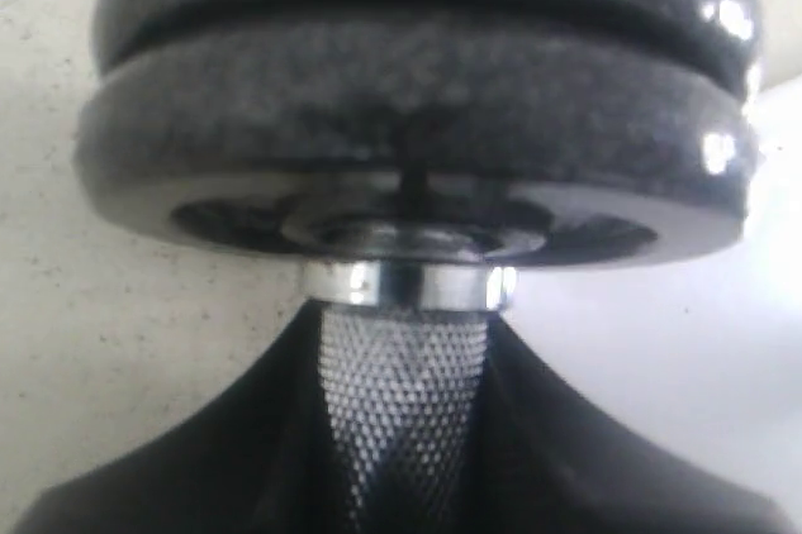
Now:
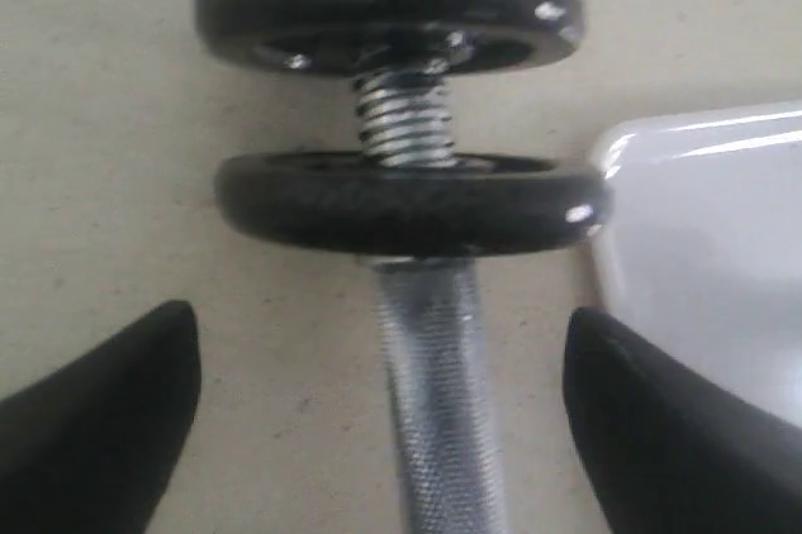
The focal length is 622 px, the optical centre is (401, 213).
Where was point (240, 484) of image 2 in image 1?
out of view
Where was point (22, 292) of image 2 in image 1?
out of view
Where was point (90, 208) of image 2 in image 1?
out of view
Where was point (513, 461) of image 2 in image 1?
out of view
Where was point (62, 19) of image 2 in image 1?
out of view
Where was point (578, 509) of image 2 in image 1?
out of view
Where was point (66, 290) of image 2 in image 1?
out of view
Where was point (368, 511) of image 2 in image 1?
out of view
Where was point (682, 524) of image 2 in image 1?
on the gripper
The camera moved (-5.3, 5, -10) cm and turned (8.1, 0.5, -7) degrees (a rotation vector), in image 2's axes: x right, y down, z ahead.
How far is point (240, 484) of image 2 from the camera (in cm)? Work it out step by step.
In image 1: out of view, so can't triangulate
Estimated depth ~ 17.0 cm
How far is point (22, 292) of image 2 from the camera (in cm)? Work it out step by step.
In image 1: out of view, so can't triangulate
Estimated depth ~ 15.3 cm
